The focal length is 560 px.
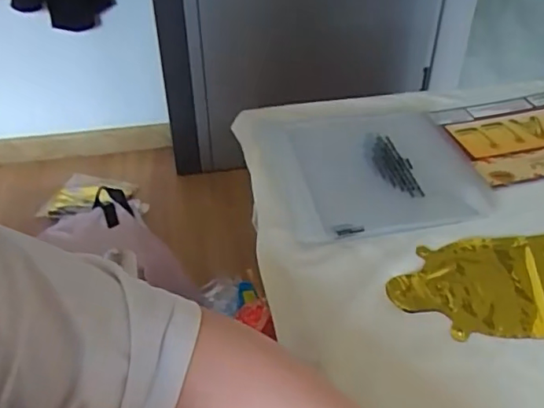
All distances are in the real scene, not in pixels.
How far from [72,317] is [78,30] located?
5.243ft

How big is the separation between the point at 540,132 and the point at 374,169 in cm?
24.7

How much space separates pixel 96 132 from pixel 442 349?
1718 mm

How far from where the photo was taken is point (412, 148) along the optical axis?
66.9 cm

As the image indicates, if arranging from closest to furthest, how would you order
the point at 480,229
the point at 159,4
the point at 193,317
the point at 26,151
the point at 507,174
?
1. the point at 193,317
2. the point at 480,229
3. the point at 507,174
4. the point at 159,4
5. the point at 26,151

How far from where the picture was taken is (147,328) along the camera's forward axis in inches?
14.28

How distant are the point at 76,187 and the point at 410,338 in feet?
5.297

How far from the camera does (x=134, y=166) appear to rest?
1980 mm

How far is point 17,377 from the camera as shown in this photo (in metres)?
0.317

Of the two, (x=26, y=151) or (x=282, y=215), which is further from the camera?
(x=26, y=151)

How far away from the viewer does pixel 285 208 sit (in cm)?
57.2

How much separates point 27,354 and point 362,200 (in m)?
0.351

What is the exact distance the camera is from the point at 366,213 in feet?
1.810

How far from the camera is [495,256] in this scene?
52.5 cm

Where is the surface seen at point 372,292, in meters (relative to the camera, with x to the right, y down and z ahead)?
(0.089, 0.078, 0.488)

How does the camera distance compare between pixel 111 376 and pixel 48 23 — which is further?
pixel 48 23

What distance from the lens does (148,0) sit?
157.8cm

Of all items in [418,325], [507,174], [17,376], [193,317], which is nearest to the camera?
[17,376]

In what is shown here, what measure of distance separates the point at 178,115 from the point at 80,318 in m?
1.564

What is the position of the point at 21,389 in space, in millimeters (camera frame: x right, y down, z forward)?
(-139, 103, 318)

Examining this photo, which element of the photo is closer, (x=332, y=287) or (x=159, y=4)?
(x=332, y=287)

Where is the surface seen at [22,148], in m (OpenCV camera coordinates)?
(-0.865, -0.194, 1.973)

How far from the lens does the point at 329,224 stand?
0.543 m
